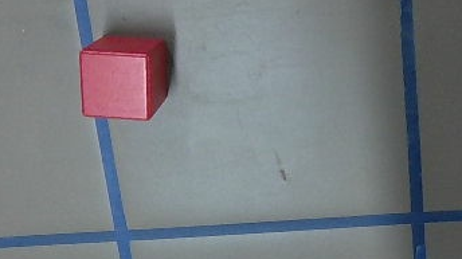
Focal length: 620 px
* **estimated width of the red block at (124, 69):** 6.4 cm.
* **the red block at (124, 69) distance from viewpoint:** 42.6 cm.
